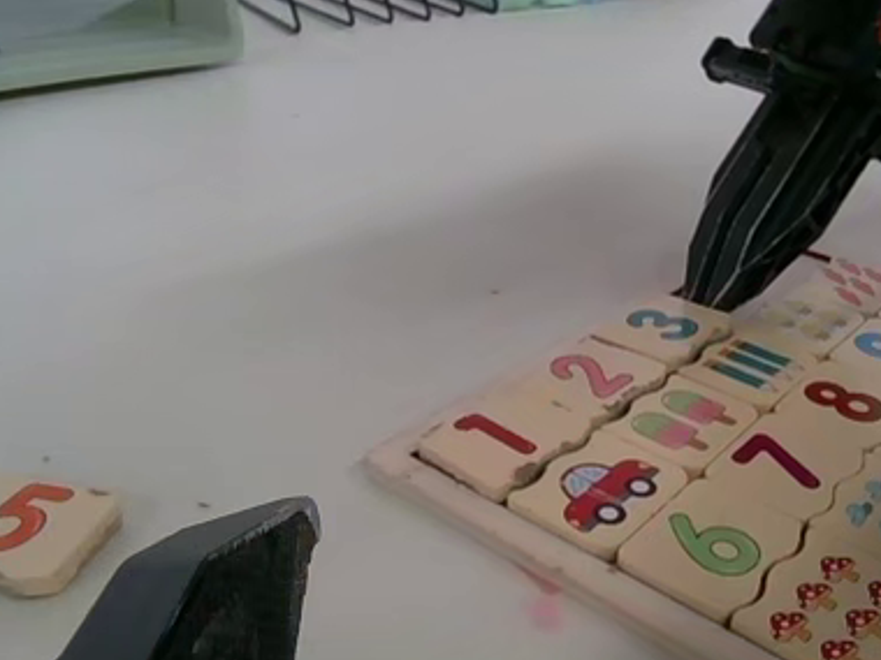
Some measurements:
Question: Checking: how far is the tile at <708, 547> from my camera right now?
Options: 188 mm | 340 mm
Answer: 188 mm

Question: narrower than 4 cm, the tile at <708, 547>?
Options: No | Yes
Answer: Yes

